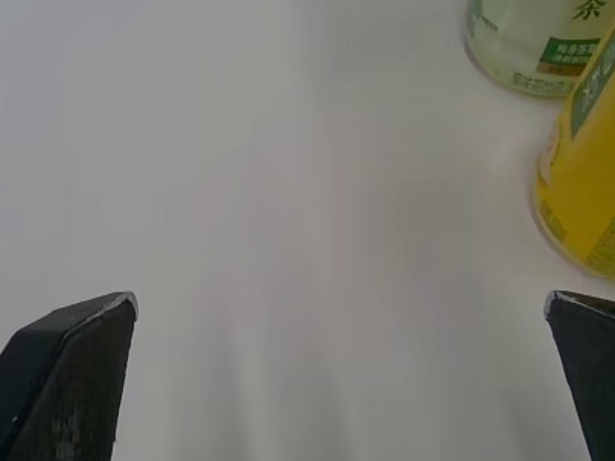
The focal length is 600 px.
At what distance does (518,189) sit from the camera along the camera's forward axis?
0.200 metres

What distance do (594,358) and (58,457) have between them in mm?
75

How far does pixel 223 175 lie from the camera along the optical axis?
0.202m

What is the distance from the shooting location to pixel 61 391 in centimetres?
6.9

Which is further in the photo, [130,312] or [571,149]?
[571,149]

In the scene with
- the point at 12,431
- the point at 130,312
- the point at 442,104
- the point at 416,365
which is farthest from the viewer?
the point at 442,104

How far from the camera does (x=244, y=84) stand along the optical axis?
8.85 inches

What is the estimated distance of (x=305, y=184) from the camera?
0.200m

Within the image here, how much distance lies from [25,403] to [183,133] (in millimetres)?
160

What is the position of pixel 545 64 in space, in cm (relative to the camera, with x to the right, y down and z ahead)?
(7.9, -5.5, 20.4)

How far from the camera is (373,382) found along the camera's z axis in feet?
0.538

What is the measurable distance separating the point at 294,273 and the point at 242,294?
0.67 inches

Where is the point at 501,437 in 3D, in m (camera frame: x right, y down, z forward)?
(0.051, 0.054, 0.155)

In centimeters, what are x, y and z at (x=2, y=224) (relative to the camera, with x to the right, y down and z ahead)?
(-10.0, -0.2, 19.3)

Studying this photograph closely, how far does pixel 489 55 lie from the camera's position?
0.214 metres

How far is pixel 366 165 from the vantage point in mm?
205

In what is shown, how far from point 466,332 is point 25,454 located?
0.135 metres

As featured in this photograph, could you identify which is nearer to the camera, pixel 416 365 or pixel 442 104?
pixel 416 365

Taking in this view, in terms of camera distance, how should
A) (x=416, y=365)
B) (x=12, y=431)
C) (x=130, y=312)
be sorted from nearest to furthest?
1. (x=12, y=431)
2. (x=130, y=312)
3. (x=416, y=365)

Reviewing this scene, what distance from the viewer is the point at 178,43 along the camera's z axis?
237 mm

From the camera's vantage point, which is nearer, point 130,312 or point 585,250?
point 130,312

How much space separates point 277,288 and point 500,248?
7.0cm
